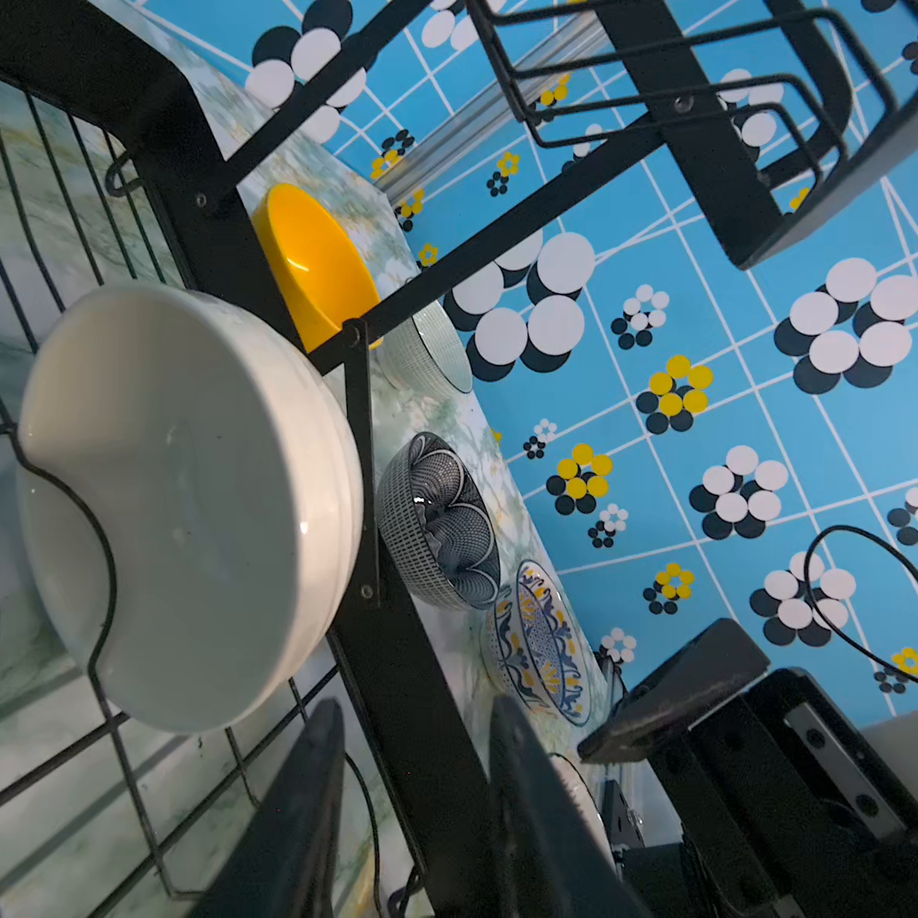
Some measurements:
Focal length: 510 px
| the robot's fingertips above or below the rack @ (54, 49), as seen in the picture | below |
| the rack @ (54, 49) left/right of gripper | left |
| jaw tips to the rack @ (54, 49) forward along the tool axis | 207 millimetres |
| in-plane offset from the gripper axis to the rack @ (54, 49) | left by 154 millimetres / up by 126 millimetres |
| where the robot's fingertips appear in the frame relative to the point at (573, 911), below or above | above |
